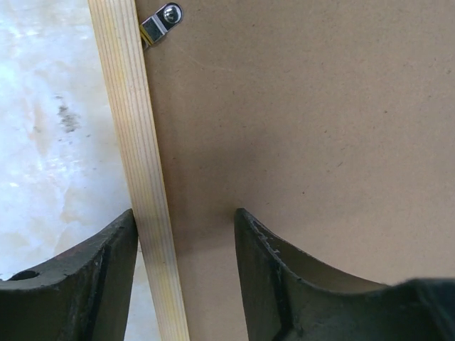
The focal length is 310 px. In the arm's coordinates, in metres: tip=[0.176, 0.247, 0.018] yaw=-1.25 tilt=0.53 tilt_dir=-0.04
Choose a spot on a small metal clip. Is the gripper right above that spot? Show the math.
Small metal clip: pixel (160, 23)
Going straight down, the gripper lands at: (186, 214)
Error right in the image ≈ -0.010 m
Error up in the image ≈ 0.084 m
Image right, in the arm's axes = (cos(yaw), sin(yaw)) = (cos(-1.25), sin(-1.25)) = (0.315, -0.949)
Image up, in the arm's axes = (-sin(yaw), cos(yaw)) = (0.949, 0.315)
Move = error right × image right + error up × image up = -0.010 × (0.315, -0.949) + 0.084 × (0.949, 0.315) = (0.077, 0.036) m
New position = tip + move = (0.176, 0.247) + (0.077, 0.036) = (0.253, 0.283) m
Length of the move = √(0.077² + 0.036²) = 0.085 m
Lined up (within 0.02 m)? 0.085 ≥ 0.02, so no
